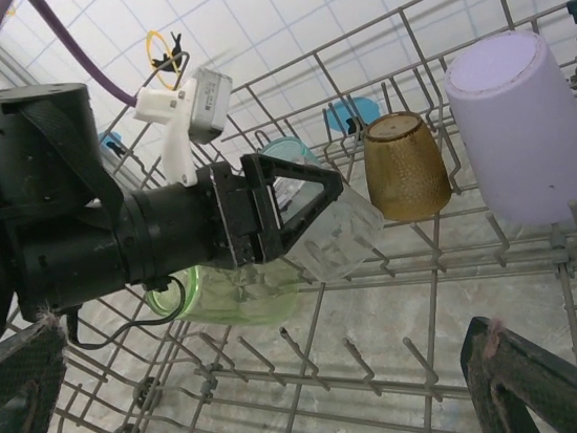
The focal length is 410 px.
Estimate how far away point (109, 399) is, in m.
0.537
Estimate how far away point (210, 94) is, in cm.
26.6
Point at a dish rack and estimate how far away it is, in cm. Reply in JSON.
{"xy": [362, 364], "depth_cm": 33.9}
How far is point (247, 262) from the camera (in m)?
0.240
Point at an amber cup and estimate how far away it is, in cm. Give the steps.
Position in the image: (407, 175)
Edges: (391, 115), (417, 220)
Apparent size = sqrt((417 - 391)^2 + (220 - 115)^2) = 108 px
Real size: about 9.6 cm
Depth = focal length * real size / apparent size = 410 * 9.6 / 108 = 36.4 cm
